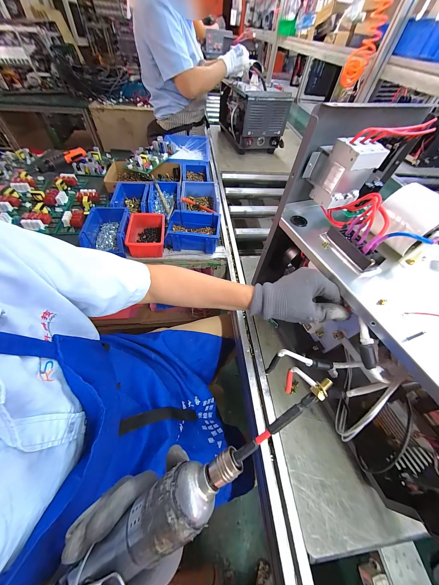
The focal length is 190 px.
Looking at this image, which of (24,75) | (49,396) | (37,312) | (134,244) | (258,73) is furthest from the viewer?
(24,75)

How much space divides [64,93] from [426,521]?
2.65 metres

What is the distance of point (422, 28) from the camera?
0.64 m

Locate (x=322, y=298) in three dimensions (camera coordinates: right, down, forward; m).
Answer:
(0.147, 0.009, 0.275)

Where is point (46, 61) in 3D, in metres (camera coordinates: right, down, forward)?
(-1.248, -1.668, 1.378)

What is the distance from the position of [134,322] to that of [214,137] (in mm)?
1217

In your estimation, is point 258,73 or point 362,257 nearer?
point 362,257

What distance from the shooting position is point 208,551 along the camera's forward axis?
75.6cm

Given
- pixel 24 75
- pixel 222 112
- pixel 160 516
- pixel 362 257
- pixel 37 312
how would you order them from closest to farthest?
1. pixel 160 516
2. pixel 37 312
3. pixel 362 257
4. pixel 222 112
5. pixel 24 75

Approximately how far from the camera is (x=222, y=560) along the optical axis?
74.0 centimetres

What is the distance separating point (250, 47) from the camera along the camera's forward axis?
1048mm

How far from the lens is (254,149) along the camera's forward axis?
3.574 ft

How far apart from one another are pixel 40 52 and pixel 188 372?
238.1 cm

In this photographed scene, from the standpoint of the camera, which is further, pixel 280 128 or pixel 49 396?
pixel 280 128

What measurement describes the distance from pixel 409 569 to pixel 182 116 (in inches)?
67.86

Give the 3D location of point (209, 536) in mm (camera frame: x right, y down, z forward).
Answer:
(-40, 967, 775)

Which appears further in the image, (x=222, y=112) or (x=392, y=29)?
(x=222, y=112)

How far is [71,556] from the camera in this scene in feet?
0.49

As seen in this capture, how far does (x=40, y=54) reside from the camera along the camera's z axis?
134.4cm

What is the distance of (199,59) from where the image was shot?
86.6 cm

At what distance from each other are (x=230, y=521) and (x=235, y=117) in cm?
194.7

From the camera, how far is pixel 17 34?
1.25 metres

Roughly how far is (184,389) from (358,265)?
0.46 m
